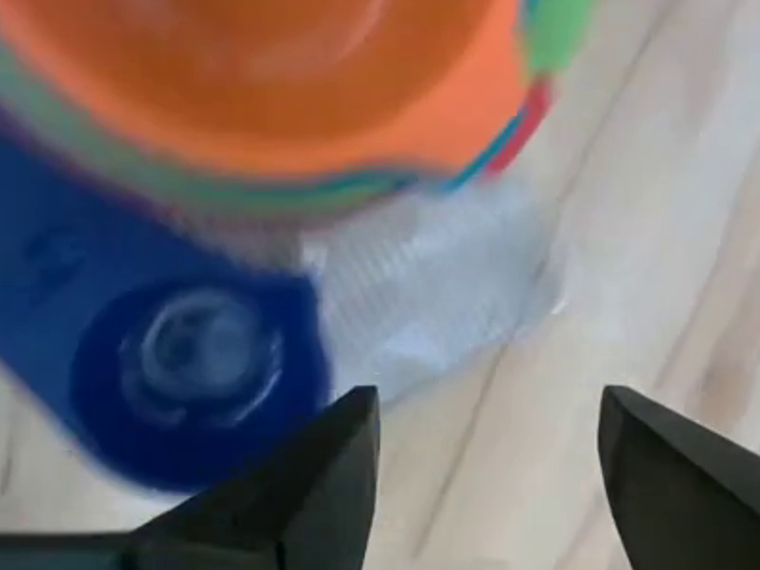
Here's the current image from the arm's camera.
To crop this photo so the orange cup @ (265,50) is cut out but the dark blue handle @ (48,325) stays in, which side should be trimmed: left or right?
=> right
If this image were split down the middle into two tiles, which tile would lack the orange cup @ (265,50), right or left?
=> right
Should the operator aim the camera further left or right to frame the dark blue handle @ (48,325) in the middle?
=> left
